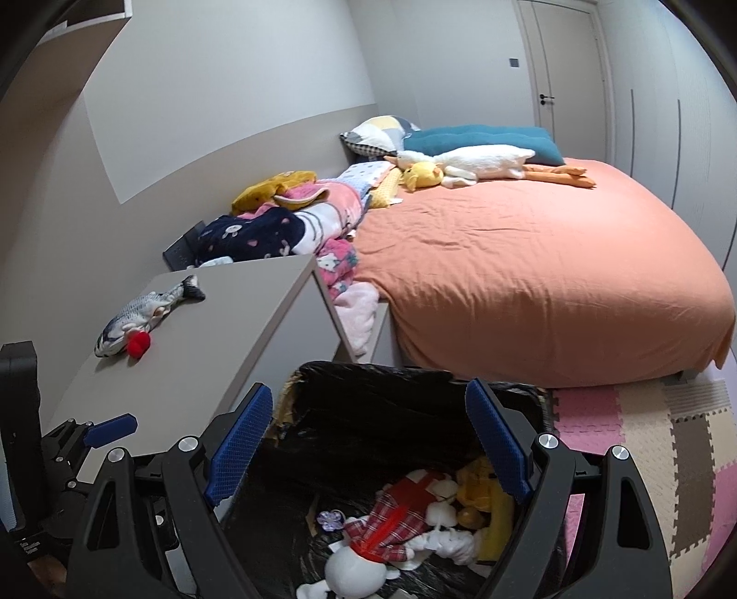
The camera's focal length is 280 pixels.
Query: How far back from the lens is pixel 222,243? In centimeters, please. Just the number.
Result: 59.0
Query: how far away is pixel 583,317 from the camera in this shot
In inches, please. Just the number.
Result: 24.8
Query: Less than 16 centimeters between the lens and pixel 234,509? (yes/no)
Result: no
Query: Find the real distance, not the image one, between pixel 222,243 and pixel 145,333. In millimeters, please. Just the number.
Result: 316
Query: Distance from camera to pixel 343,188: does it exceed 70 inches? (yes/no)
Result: no
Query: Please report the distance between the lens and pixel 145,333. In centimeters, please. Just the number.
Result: 34.0
